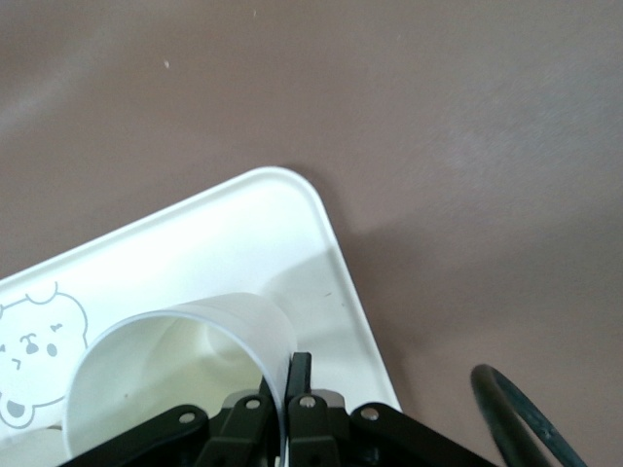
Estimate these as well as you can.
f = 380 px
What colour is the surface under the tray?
The surface is a greyish brown.
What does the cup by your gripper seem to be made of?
Plastic, by the look of it
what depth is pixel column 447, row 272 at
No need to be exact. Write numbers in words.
Two hundred seventeen millimetres.
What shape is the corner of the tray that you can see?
The corner of the tray is rounded.
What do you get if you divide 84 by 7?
Dividing 84 by 7 gives 12.
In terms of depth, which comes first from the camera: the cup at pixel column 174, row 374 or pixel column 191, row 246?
The cup at pixel column 174, row 374.
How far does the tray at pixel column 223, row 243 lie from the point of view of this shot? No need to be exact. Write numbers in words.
Two hundred thirty-seven millimetres.
